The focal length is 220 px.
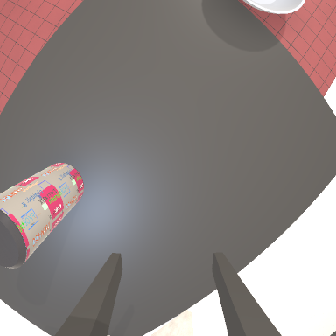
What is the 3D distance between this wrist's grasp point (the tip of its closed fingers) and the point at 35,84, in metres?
0.24

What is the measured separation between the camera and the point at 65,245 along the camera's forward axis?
271mm

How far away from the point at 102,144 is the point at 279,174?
210mm

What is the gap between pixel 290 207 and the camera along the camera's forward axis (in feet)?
0.85

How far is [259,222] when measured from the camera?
0.26 metres

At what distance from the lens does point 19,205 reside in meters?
0.13

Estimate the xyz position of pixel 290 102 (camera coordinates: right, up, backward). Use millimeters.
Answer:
(141, 76, -226)

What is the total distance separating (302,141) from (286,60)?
3.89 inches

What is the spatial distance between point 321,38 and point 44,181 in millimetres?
354

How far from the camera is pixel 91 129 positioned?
233 mm

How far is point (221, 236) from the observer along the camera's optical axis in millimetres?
267

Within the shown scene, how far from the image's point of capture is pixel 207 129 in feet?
0.77

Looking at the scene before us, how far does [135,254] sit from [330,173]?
282 millimetres

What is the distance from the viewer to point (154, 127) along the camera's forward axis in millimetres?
233

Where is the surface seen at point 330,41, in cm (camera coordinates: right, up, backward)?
(21.1, 16.4, -20.4)

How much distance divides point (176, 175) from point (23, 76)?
0.718 ft

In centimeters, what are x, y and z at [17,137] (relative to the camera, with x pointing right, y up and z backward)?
(-18.7, 3.9, -23.3)

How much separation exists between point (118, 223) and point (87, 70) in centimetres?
18.1

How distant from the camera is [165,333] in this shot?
50.76 inches
